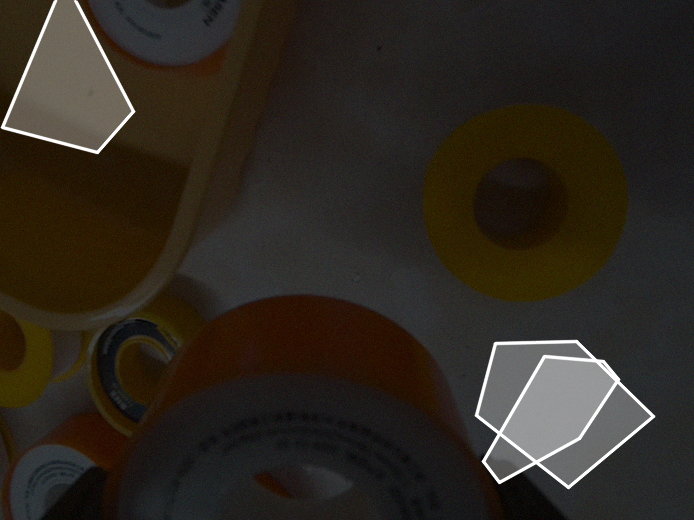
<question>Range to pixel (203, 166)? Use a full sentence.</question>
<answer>In camera coordinates, pixel (203, 166) has a depth of 12.8cm.</answer>
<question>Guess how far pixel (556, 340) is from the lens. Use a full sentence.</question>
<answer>The image puts pixel (556, 340) at a depth of 18.8cm.</answer>
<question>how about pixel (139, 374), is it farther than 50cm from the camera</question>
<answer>no</answer>
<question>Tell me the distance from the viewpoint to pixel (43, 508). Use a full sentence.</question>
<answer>From the look of it, pixel (43, 508) is 21.7cm from the camera.</answer>
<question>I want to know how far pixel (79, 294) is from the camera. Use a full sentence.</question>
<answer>In camera coordinates, pixel (79, 294) has a depth of 15.3cm.</answer>
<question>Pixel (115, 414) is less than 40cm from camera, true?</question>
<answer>yes</answer>
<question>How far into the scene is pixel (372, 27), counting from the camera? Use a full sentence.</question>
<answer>Looking through the camera, pixel (372, 27) is about 17.3cm away.</answer>
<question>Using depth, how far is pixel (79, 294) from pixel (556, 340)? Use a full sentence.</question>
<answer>The direct distance between pixel (79, 294) and pixel (556, 340) works out to 17.0cm.</answer>
